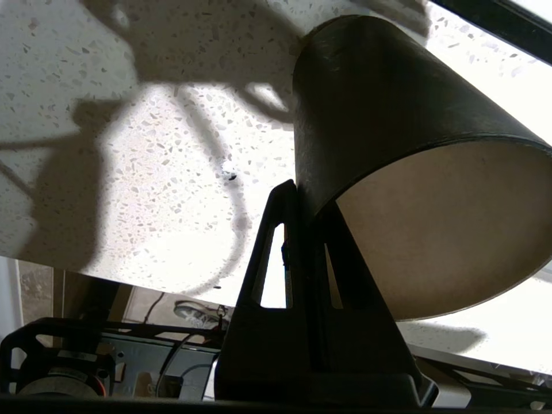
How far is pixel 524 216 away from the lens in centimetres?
12.8

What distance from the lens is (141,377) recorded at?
1.265 ft

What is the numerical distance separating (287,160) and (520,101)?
13.9 centimetres

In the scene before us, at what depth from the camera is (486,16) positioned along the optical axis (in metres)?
0.18

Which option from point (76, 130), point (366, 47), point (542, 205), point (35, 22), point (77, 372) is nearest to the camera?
point (542, 205)

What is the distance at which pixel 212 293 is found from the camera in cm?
31.9

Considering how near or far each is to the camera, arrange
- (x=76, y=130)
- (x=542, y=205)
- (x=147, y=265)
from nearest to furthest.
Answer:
(x=542, y=205), (x=76, y=130), (x=147, y=265)

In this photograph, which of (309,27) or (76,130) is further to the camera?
(76,130)

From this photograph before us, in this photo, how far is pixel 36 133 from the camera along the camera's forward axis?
21.3cm

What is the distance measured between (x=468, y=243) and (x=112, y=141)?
7.71 inches

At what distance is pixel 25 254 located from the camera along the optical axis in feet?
0.92

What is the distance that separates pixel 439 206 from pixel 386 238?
1.01 inches

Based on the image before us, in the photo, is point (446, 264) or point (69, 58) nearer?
point (446, 264)

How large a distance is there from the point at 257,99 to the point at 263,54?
25 mm

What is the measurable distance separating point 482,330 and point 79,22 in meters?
0.42

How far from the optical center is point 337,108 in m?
0.12

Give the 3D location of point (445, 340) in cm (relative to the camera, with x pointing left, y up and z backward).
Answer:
(-17.4, -13.7, -37.9)

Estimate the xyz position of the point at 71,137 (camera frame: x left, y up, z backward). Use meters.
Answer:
(0.121, 0.041, -0.216)

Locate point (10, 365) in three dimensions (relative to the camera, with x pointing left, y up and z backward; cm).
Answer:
(26.5, -15.8, -35.6)

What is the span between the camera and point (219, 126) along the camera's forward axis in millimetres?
215

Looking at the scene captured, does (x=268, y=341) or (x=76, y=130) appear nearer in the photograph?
(x=268, y=341)

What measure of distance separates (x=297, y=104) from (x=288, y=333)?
0.11 metres

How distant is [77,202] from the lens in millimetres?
248
